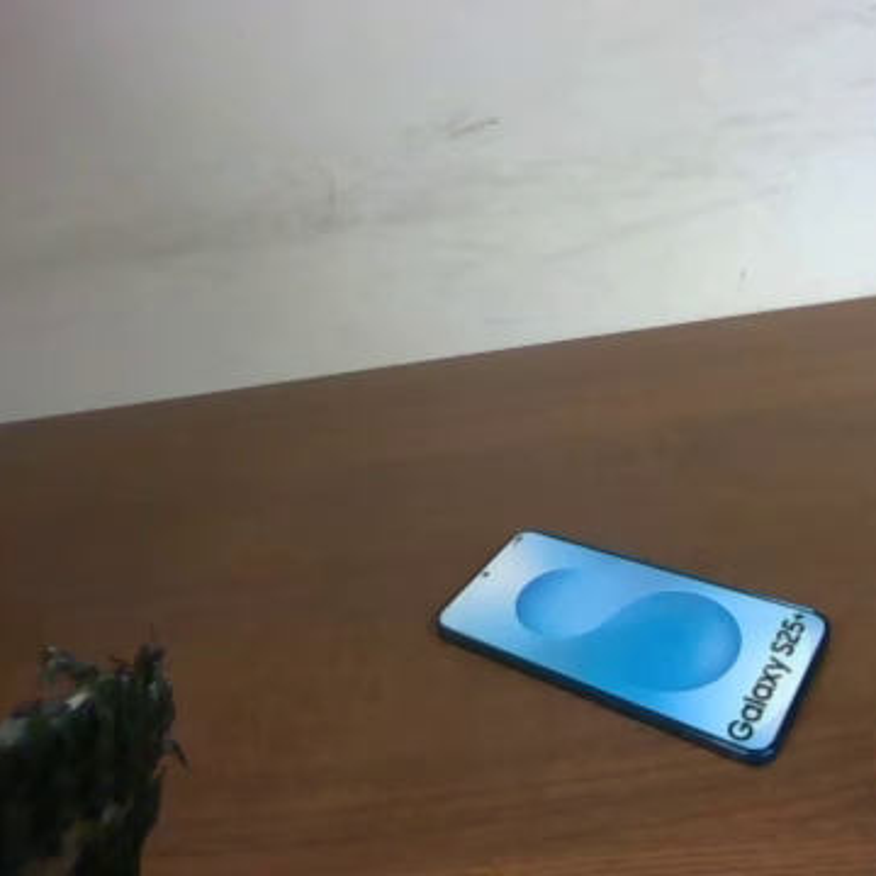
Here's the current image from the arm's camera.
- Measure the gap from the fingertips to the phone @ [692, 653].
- 23.6 centimeters
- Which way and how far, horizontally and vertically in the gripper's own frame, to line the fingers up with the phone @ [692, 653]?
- right: 6.0 centimeters, down: 14.5 centimeters
